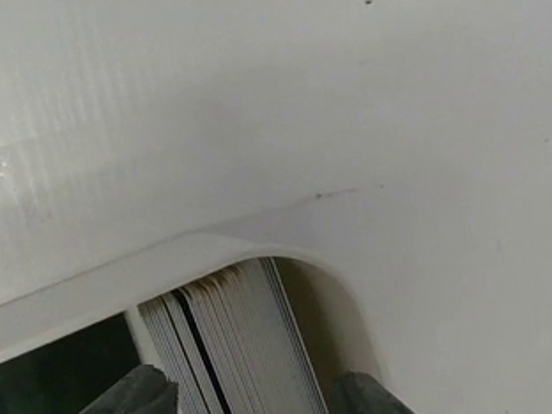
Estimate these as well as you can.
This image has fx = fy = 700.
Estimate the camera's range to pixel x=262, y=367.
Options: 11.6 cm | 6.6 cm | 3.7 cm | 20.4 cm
20.4 cm
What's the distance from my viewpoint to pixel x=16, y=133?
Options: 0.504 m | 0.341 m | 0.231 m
0.231 m
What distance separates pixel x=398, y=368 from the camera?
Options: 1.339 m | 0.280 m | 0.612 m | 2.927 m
0.280 m
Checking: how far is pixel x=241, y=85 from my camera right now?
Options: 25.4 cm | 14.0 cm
25.4 cm
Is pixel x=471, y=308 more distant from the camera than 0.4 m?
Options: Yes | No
No
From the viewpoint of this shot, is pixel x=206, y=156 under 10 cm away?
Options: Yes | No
No
